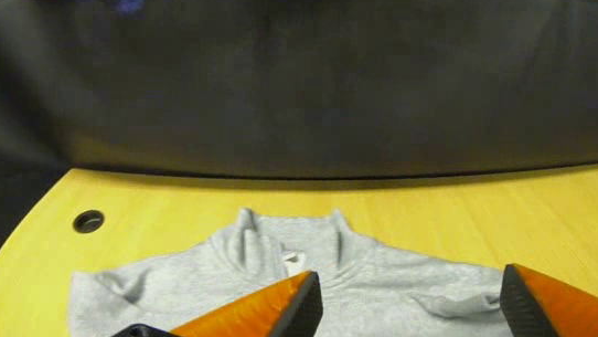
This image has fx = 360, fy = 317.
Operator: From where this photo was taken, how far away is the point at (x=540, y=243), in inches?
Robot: 13.3 in
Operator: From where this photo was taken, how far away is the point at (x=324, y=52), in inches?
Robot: 14.7 in
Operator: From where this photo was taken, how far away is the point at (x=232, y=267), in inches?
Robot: 13.6 in
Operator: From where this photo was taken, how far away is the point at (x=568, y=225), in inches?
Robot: 13.7 in
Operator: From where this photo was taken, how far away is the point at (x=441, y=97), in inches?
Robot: 15.2 in
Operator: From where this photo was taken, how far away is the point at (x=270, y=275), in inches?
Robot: 13.2 in
